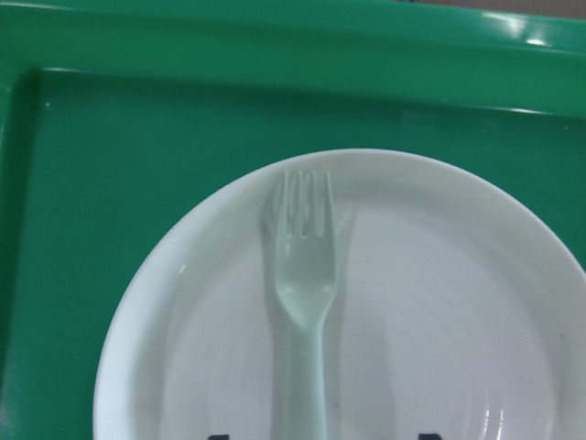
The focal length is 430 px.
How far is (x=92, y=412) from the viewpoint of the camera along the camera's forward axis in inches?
6.35

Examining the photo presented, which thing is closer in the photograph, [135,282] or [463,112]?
[135,282]

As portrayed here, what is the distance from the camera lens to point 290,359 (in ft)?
0.52

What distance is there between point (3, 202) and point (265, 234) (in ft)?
0.34

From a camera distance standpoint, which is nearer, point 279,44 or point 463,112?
point 279,44

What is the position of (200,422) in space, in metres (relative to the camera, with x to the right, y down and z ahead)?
(-0.034, 0.073, 0.157)

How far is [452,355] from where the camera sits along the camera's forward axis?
16.1 cm

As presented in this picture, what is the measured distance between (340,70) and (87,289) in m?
0.13

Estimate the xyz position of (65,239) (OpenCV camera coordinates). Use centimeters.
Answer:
(-8.9, 0.7, 16.7)

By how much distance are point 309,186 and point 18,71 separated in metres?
0.12

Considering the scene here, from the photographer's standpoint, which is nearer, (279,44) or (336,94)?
(279,44)

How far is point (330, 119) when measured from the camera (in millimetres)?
172

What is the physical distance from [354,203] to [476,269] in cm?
5.3

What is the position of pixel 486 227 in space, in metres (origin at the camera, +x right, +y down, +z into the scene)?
(0.073, 0.002, 0.161)

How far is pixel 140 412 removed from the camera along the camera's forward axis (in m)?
0.15

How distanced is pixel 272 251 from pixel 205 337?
41 mm

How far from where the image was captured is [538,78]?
0.512ft

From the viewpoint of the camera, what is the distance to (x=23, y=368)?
0.16 m

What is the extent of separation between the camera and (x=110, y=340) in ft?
0.50

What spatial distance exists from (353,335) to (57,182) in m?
0.13

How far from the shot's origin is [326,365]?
0.16 metres
